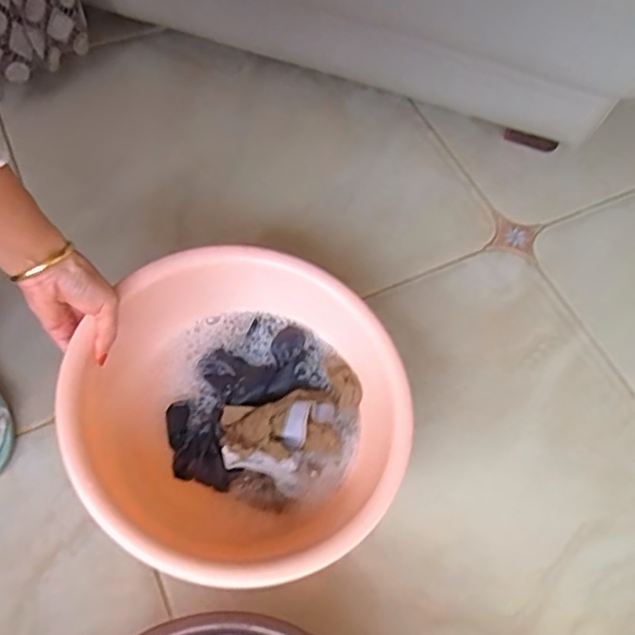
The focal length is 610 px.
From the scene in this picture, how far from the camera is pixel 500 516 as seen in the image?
702 millimetres

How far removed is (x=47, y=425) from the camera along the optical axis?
0.72m

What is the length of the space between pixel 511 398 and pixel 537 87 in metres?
0.42

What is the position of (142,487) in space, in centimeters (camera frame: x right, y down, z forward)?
(-17.3, 16.8, 60.4)

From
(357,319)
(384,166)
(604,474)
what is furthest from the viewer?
(384,166)

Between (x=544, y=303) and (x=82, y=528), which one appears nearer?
(x=82, y=528)

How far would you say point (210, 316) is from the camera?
2.269ft

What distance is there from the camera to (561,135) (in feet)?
2.93

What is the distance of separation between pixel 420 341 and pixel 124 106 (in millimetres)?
619

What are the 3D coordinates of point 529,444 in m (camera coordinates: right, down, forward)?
(0.260, 0.156, 0.753)

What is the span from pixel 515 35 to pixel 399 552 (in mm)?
642

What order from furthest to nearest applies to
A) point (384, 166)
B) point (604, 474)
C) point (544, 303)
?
point (384, 166) > point (544, 303) > point (604, 474)

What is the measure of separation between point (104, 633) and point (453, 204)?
2.385 feet

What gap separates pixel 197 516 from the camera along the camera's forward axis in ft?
1.98

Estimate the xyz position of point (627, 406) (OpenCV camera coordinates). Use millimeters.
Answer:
(398, 114, 786)

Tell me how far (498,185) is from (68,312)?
670 millimetres

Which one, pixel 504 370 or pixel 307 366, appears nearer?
pixel 307 366

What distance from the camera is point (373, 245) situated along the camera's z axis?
893mm

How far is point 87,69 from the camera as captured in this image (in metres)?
1.00

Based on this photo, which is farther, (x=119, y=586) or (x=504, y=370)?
(x=504, y=370)

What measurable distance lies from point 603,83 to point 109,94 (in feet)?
2.43

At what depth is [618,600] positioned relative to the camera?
0.66 metres

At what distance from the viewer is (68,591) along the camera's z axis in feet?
2.13
